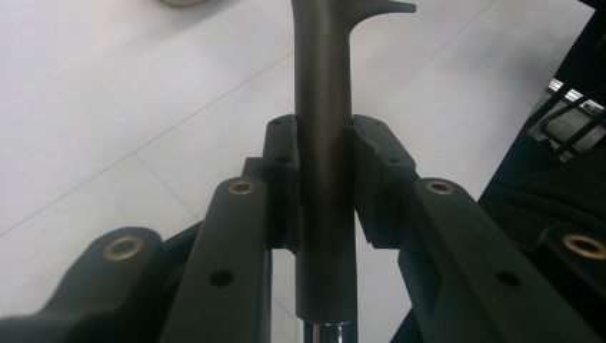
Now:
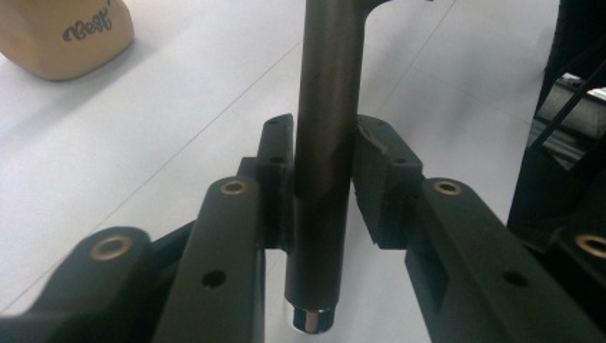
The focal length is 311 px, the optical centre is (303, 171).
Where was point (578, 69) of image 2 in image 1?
[601, 96]
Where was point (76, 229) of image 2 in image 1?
[188, 107]
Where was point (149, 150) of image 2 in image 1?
[239, 66]
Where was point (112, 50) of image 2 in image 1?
out of view
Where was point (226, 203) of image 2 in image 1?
on the gripper
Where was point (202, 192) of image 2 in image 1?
[276, 101]
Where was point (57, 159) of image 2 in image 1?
[175, 60]
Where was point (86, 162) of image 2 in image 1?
[195, 65]
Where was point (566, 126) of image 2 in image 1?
[579, 150]
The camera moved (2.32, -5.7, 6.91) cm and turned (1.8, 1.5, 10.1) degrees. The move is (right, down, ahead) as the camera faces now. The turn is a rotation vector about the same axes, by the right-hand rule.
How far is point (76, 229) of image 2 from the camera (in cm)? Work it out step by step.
Match in image 1: (188, 107)
Lens distortion: small
Corrected for the turn = (188, 107) rotated by (-1.8, -1.5, -10.1) degrees = (171, 138)
Parallax in x = 171 - 76 = 95 px
Pixels from centre = 171 - 303 = -132 px
Depth = (focal length · move right - pixels from centre · move ahead) / parallax = (311 · 2.32 - (-132) · 6.91) / 95 = (721.52 - (-912.12)) / 95 = 1633.64 / 95 = 17.2 cm
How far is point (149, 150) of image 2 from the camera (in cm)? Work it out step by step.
Match in image 1: (239, 66)
Lens distortion: small
Corrected for the turn = (239, 66) rotated by (-1.8, -1.5, -10.1) degrees = (215, 90)
Parallax in x = 215 - 149 = 66 px
Pixels from centre = 215 - 303 = -88 px
Depth = (focal length · move right - pixels from centre · move ahead) / parallax = (311 · 2.32 - (-88) · 6.91) / 66 = (721.52 - (-608.08)) / 66 = 1329.6 / 66 = 20.1 cm
